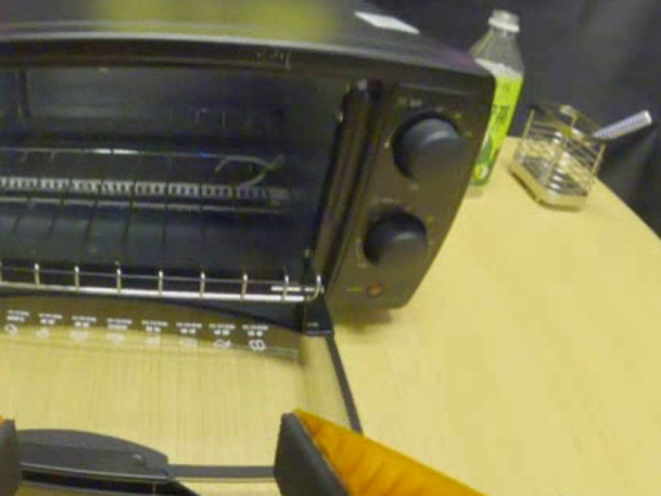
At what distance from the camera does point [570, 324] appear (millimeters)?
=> 400 mm
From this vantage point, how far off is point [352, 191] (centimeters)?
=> 27 cm
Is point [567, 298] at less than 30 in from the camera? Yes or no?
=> Yes
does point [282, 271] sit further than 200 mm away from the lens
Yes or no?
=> Yes
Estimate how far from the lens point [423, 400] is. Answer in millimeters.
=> 306 mm
